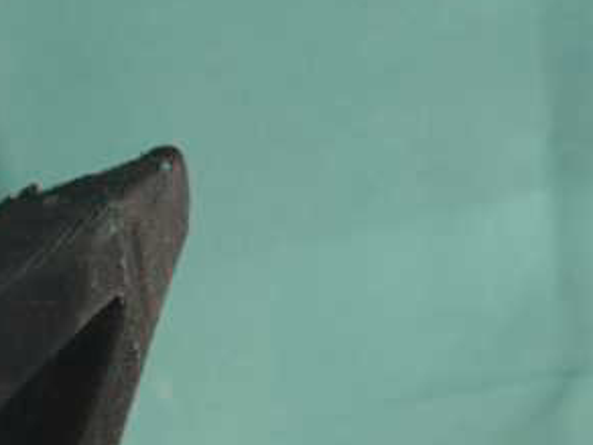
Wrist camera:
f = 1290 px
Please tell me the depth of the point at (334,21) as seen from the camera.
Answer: It's roughly 39.4 cm from the lens.
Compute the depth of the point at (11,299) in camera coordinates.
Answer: Estimated at 11.5 cm.
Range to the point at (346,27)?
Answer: Around 39.5 cm.
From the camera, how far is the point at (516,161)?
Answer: I'd estimate 42.2 cm.
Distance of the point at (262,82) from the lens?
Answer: Looks like 40.0 cm.
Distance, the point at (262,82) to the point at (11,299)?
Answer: roughly 29.1 cm
